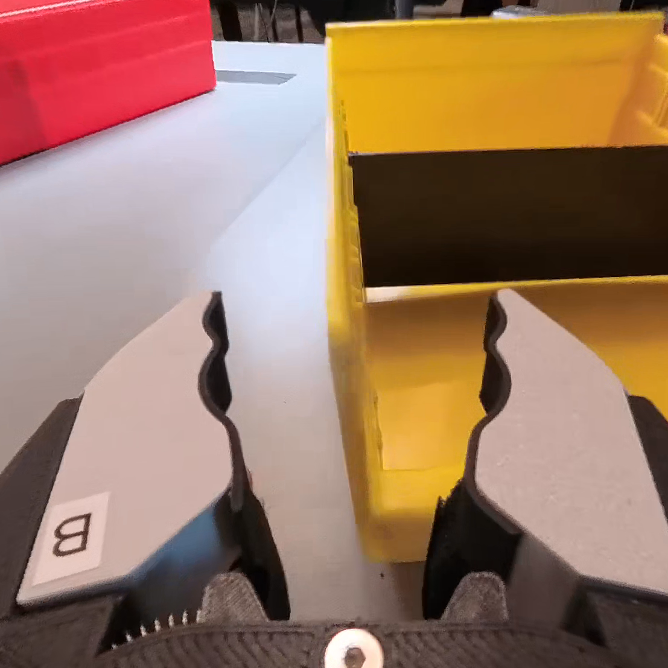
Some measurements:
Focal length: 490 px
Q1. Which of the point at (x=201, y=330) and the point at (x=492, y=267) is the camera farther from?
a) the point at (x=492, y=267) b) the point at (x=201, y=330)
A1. a) the point at (x=492, y=267)

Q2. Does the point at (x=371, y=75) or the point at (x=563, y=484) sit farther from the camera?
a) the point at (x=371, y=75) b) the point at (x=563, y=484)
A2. a) the point at (x=371, y=75)

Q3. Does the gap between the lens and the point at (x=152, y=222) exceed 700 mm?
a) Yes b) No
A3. b) No

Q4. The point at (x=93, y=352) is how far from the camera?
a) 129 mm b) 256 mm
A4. b) 256 mm

